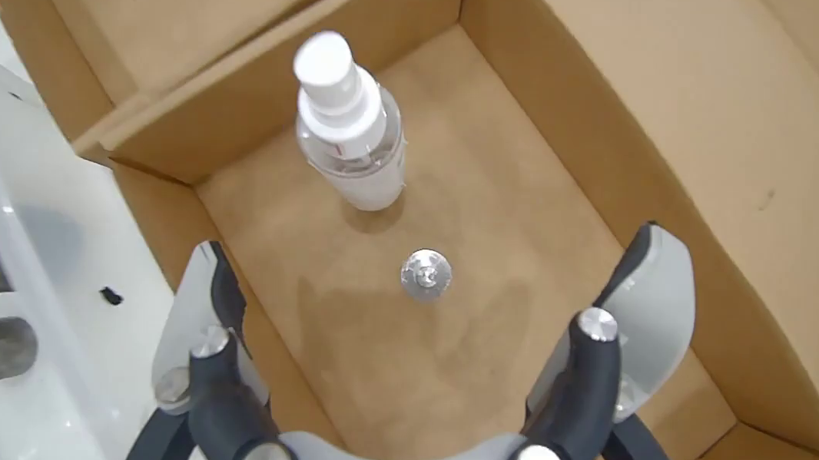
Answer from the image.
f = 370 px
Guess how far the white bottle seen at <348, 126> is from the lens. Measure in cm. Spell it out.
Eleven centimetres.

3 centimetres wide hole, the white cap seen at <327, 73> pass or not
Yes.

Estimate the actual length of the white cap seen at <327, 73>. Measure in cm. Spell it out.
Two centimetres.

